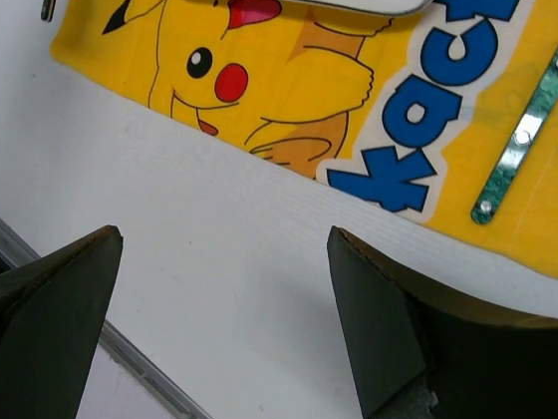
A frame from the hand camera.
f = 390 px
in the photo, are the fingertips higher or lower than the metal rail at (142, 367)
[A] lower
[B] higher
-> [B]
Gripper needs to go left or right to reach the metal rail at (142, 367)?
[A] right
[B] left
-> [B]
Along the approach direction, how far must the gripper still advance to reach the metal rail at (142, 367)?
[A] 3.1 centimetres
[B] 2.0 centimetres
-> [A]
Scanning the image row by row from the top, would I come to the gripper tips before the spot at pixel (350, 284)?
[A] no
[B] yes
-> [B]
